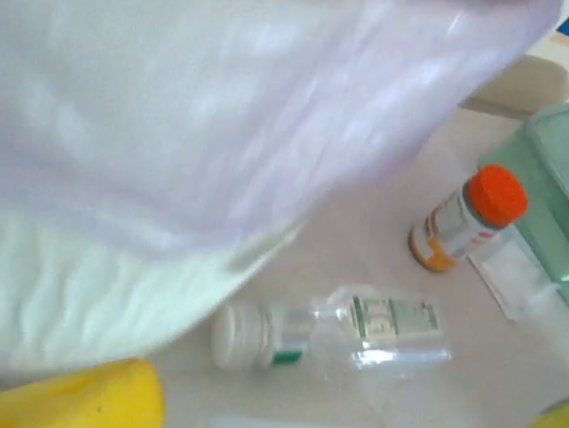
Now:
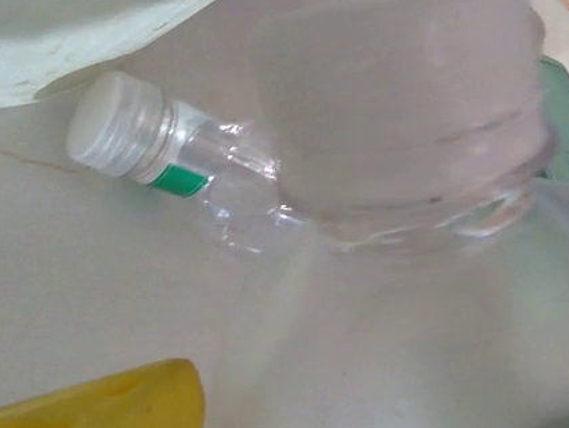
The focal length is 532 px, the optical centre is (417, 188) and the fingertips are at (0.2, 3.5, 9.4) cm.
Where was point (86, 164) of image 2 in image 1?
[229, 367]
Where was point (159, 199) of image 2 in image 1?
[278, 371]
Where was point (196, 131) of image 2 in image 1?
[286, 321]
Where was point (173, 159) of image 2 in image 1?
[278, 345]
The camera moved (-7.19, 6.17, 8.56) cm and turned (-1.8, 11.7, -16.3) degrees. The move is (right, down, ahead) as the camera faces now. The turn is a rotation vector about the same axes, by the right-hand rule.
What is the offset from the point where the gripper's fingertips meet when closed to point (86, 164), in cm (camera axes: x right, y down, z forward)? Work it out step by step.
Match in image 1: (229, 367)
Lens distortion: small
Without the rotation = (229, 367) rotated by (1.8, -11.7, 16.3) degrees = (52, 285)
Disparity in y = 285 - 164 = 121 px
Pixels from centre = 285 - 188 = 97 px
Depth = (focal length * move down - pixels from centre * move ahead) / disparity = (532 * 6.17 - 97 * 8.56) / 121 = (3282.44 - 830.32) / 121 = 2452.12 / 121 = 20.3 cm
Right of the camera = (x - centre x) * depth / focal length = (86 - 417) * 20.3 / 532 = -12.6 cm
Down from the camera = (y - centre y) * depth / focal length = (164 - 188) * 20.3 / 532 = -0.9 cm
From the fingertips = (right, down, depth) - fingertips = (-12.6, -0.9, 20.3) - (0.2, 3.5, 9.4) = (-12.8, -4.4, 10.9) cm
Would closing now pinch that exact spot? no
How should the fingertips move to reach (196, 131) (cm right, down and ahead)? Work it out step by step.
Match in image 1: (286, 321)
Lens distortion: small
Without the rotation = (286, 321) rotated by (1.8, -11.7, 16.3) degrees = (132, 252)
Disparity in y = 252 - 131 = 121 px
Pixels from centre = 252 - 188 = 64 px
Depth = (focal length * move down - pixels from centre * move ahead) / disparity = (532 * 6.17 - 64 * 8.56) / 121 = (3282.44 - 547.84) / 121 = 2734.6 / 121 = 22.6 cm
Right of the camera = (x - centre x) * depth / focal length = (196 - 417) * 22.6 / 532 = -9.4 cm
Down from the camera = (y - centre y) * depth / focal length = (131 - 188) * 22.6 / 532 = -2.4 cm
From the fingertips = (right, down, depth) - fingertips = (-9.4, -2.4, 22.6) - (0.2, 3.5, 9.4) = (-9.6, -5.9, 13.2) cm
Would closing now pinch that exact spot? no
